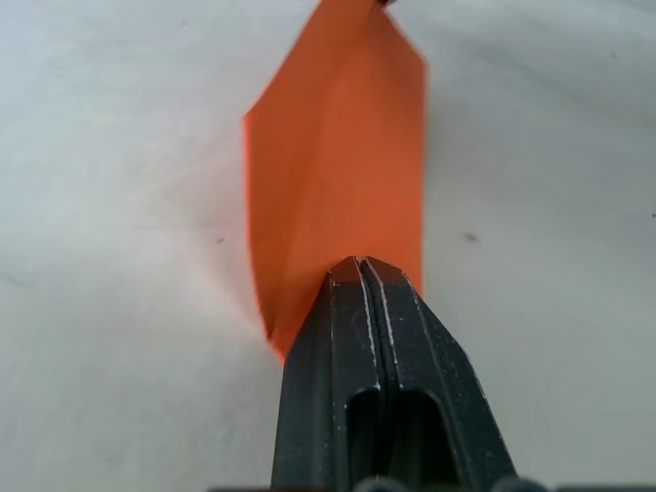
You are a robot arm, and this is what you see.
Depth-wise, how much farther is pixel 319,217 than pixel 376,364? Give it in metres. Answer in a sentence.
From the camera, pixel 319,217 is more distant than pixel 376,364 by 0.045 meters.
What's the camera's distance to pixel 353,321? Give it in metres. Answer in a sentence.
The distance between the camera and pixel 353,321 comes out to 0.068 meters.
Next: pixel 281,317 or pixel 101,70, which is closer to the camera? Answer in a sentence.
Of the two, pixel 281,317 and pixel 101,70, the one nearest the camera is pixel 281,317.
I want to know how far pixel 113,315 is from the camera. Give it in metres. Answer in a sentence.
The distance between the camera and pixel 113,315 comes out to 0.099 meters.
Measure how far pixel 113,315 and pixel 101,70 are from each other. Give it in metres. Answer in a sentence.
The vector from pixel 113,315 to pixel 101,70 has a length of 0.112 meters.
Tell me the distance between the camera and pixel 166,356. Give it in metres. Answer in a sentence.
Looking through the camera, pixel 166,356 is about 0.093 meters away.
